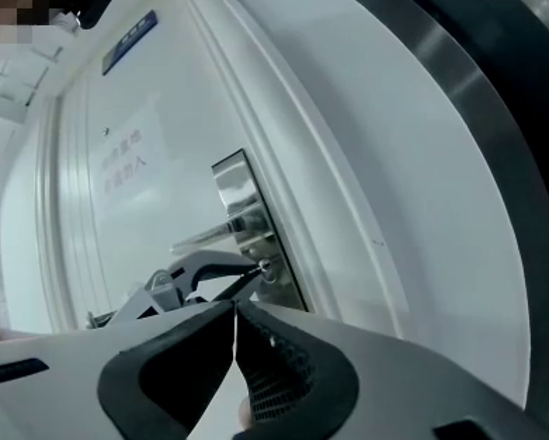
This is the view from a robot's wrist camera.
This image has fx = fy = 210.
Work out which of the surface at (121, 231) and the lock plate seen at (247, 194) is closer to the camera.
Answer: the lock plate seen at (247, 194)
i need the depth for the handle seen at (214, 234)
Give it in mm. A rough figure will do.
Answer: 351 mm
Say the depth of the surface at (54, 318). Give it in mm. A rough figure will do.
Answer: 465 mm
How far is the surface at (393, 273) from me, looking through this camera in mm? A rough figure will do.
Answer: 238 mm
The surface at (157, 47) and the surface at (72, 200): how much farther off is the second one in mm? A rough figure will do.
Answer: 77 mm
